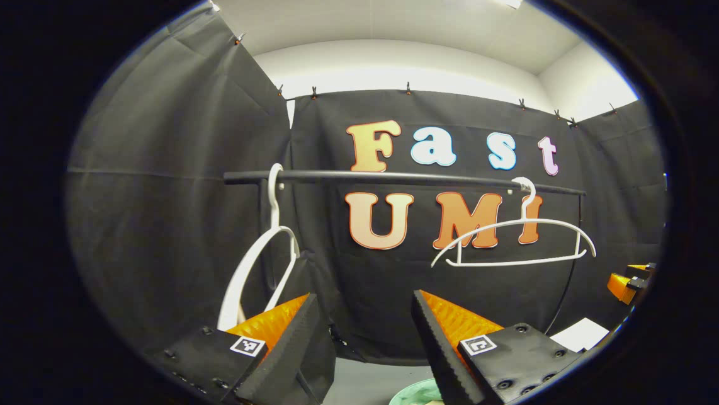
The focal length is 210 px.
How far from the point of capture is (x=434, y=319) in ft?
0.315

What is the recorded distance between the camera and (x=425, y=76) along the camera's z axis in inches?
40.89

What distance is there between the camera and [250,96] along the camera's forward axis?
2.090 ft

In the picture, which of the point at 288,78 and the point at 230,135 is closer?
the point at 230,135

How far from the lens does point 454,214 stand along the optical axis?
0.920 meters

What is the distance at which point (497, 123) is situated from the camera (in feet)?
2.992

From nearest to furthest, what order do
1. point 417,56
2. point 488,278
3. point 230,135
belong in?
1. point 230,135
2. point 488,278
3. point 417,56

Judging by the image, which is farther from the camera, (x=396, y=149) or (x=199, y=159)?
(x=396, y=149)

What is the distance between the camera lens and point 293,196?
1.023 metres

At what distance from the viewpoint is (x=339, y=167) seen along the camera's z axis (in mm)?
1043

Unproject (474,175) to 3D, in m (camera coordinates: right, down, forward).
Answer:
(0.599, -0.161, 0.920)

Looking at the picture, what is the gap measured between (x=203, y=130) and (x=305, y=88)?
970mm

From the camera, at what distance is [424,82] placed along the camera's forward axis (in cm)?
103.5

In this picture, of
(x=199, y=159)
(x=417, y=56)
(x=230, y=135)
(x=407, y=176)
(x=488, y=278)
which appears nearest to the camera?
(x=407, y=176)

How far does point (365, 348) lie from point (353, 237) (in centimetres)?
95.3

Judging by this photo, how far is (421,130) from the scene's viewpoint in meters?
0.992

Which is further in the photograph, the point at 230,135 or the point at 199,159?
the point at 230,135

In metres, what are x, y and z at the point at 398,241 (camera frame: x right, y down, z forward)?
(0.194, 0.223, 0.978)

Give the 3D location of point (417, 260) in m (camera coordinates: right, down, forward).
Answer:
(0.297, 0.336, 0.958)

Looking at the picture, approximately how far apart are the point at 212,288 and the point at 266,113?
33.15 inches

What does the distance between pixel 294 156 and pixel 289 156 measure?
0.112 feet

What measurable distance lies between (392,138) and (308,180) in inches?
34.71

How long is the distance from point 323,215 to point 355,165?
1.150ft
